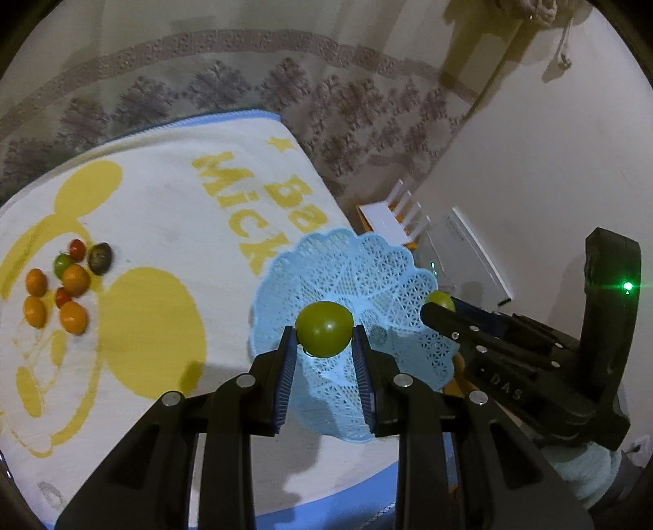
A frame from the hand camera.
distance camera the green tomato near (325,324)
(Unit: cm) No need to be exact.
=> 12 centimeters
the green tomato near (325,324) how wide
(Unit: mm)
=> 28 millimeters
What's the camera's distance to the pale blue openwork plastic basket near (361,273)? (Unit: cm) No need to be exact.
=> 30 centimeters
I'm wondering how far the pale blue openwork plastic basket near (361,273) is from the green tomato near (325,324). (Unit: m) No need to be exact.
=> 0.18 meters
